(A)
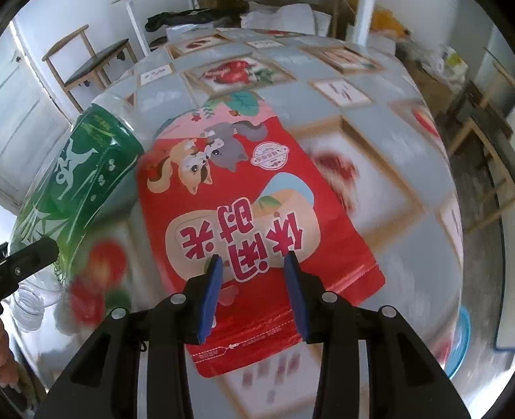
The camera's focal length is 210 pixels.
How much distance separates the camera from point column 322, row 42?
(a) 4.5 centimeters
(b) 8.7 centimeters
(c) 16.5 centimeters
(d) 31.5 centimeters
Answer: d
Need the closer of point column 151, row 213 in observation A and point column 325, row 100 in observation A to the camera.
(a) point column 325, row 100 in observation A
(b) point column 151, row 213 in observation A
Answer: b
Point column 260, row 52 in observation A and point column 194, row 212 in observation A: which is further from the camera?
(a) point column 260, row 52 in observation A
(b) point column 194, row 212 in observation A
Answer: a
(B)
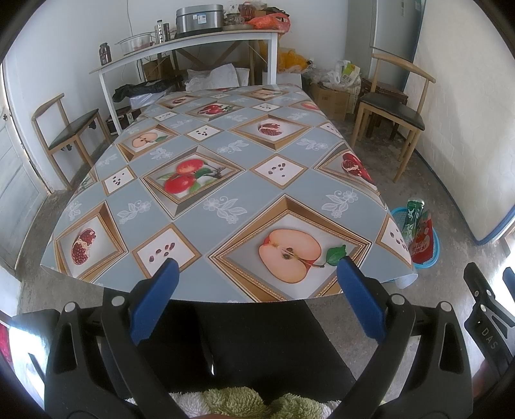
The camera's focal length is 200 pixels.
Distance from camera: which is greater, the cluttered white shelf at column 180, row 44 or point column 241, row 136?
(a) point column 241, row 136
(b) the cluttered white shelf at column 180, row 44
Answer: b
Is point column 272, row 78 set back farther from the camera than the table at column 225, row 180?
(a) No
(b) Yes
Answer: b
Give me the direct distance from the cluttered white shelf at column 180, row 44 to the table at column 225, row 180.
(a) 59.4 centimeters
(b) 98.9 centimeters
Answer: b
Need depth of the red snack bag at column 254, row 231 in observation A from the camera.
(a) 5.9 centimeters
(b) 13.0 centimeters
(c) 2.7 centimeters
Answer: b
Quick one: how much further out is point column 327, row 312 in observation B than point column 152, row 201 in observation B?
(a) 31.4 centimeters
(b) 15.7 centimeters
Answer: a
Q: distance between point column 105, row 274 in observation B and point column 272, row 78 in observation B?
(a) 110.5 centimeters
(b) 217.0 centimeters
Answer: a
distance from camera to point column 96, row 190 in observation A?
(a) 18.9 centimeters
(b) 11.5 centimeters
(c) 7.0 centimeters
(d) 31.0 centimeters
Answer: b
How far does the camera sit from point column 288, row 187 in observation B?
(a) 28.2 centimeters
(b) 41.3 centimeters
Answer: a
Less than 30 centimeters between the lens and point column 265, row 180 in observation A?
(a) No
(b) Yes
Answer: b
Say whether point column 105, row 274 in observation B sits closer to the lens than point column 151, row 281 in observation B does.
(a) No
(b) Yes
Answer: a
